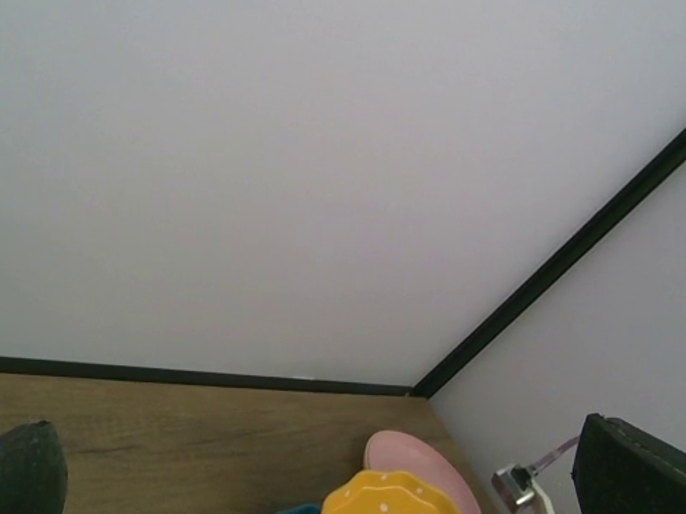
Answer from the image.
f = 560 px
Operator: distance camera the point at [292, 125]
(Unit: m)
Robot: 0.550 m
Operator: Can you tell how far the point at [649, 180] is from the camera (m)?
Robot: 0.950 m
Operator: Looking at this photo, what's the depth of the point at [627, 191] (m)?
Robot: 0.968 m
